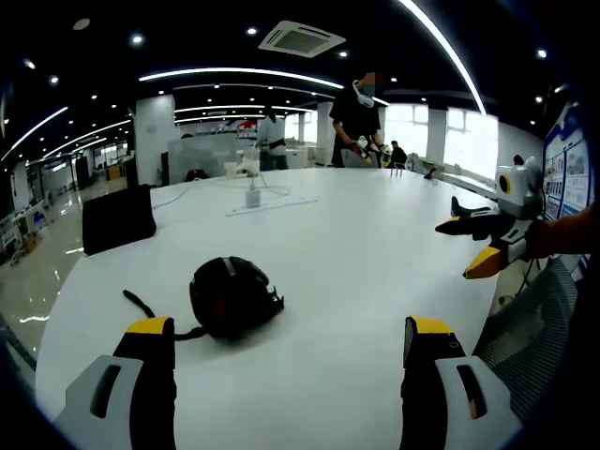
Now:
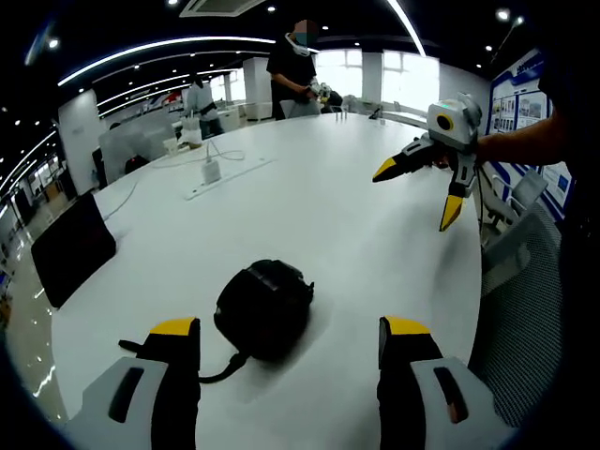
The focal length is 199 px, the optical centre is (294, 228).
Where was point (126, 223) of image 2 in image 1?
[170, 218]
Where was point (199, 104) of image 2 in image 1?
[269, 137]
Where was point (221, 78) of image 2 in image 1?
[296, 116]
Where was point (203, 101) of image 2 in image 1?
[274, 136]
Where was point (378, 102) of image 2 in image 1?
[440, 163]
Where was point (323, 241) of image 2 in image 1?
[319, 274]
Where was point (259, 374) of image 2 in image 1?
[207, 350]
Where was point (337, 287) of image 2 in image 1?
[309, 312]
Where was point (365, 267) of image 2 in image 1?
[345, 304]
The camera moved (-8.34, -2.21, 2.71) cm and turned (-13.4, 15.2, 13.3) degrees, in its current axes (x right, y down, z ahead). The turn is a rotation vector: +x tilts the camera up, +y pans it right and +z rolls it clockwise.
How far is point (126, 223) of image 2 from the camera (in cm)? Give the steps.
In image 1: (170, 218)
Lens distortion: too large to triangulate
Depth ~ 36.8 cm
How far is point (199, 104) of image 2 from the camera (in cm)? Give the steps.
In image 1: (269, 137)
Lens distortion: too large to triangulate
Depth ~ 229.2 cm
